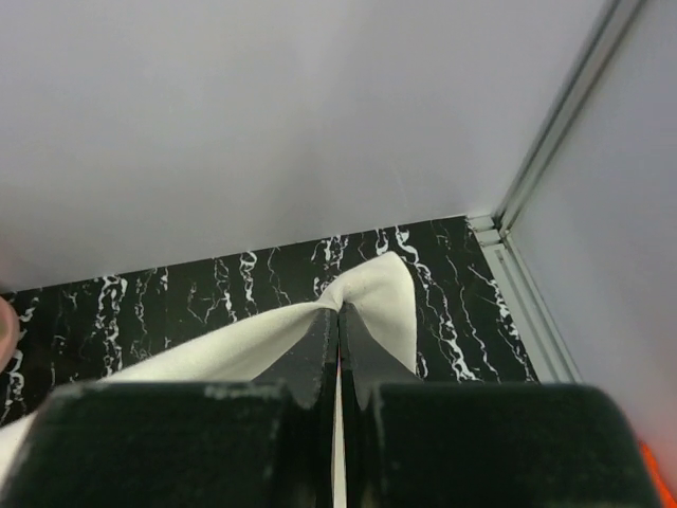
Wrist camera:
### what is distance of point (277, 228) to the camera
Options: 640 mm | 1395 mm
640 mm

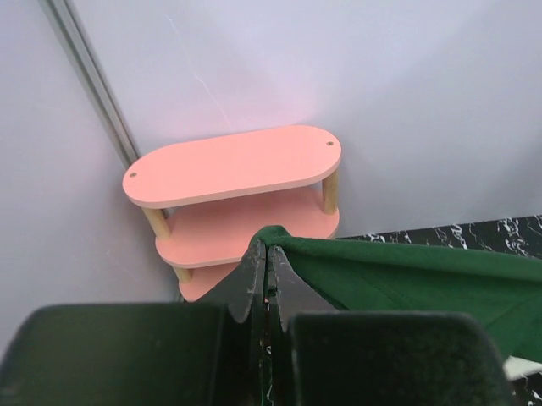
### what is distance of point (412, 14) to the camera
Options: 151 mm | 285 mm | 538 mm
538 mm

